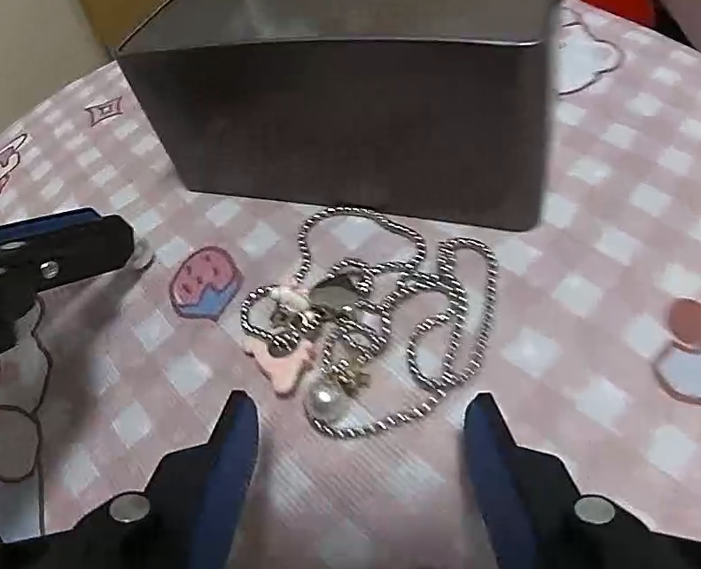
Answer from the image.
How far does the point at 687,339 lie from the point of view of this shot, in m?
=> 0.137 m from the camera.
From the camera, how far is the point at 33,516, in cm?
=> 14.3 cm.
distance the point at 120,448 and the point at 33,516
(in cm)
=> About 4.0 cm, straight-line.
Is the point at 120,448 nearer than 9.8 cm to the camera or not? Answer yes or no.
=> No
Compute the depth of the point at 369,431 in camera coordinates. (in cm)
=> It's roughly 14.2 cm from the lens.
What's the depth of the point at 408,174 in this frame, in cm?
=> About 16.8 cm.
